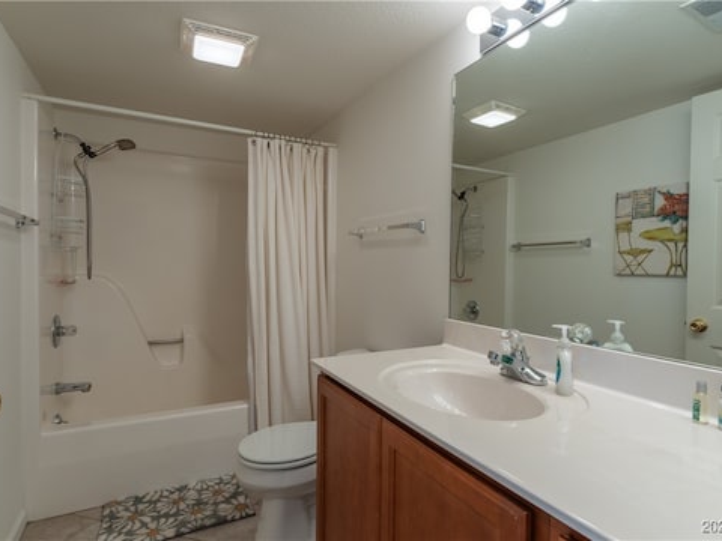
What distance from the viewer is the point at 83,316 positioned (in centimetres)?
287

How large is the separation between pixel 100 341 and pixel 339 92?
2270 millimetres

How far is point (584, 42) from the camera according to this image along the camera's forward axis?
1.20m

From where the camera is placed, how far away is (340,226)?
262cm

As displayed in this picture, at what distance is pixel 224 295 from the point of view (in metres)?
3.36

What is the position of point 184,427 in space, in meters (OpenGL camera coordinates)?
(-0.94, -0.85, -2.29)

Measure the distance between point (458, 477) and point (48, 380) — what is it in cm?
251

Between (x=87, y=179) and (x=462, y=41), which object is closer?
(x=462, y=41)

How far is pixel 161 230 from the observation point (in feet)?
10.4

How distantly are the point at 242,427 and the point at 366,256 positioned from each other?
3.99ft

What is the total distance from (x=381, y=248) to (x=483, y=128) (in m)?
0.85

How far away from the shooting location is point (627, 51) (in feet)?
3.56

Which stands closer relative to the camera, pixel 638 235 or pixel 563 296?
pixel 638 235

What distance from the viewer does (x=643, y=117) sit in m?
1.04

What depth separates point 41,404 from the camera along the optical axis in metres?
2.20

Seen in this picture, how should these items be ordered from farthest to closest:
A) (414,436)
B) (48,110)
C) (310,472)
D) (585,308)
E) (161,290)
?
(161,290) → (48,110) → (310,472) → (585,308) → (414,436)

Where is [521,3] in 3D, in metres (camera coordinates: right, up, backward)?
(0.52, 0.87, -1.26)

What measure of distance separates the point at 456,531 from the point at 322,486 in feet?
2.40

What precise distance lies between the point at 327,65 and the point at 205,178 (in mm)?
1657

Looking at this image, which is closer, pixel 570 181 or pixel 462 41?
pixel 570 181

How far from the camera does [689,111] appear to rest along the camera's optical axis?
0.93 meters

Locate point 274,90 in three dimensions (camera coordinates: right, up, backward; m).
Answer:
(-0.48, 1.03, -2.36)

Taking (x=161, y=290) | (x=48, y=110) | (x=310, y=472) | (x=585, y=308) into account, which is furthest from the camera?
(x=161, y=290)
